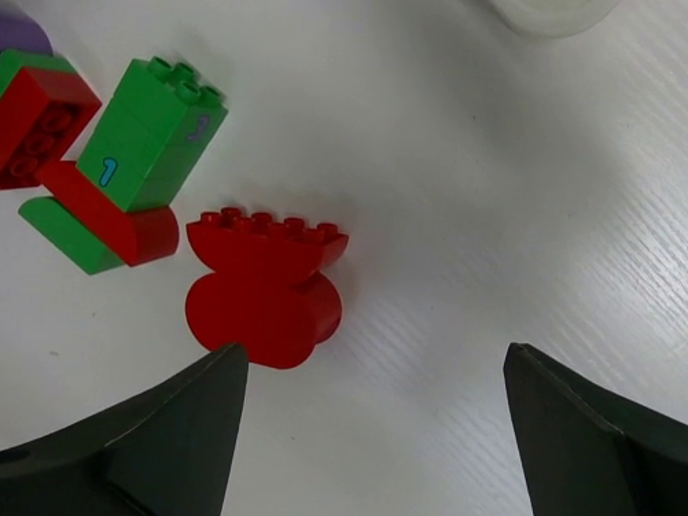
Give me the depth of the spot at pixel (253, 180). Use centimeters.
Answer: 25.5
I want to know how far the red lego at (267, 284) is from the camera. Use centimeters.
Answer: 22.7
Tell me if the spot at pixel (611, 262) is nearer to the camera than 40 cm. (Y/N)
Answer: Y.
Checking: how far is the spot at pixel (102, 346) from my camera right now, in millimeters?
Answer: 307
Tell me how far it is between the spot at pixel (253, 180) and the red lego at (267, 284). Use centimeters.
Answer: 5.5
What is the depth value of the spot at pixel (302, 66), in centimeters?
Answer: 23.6
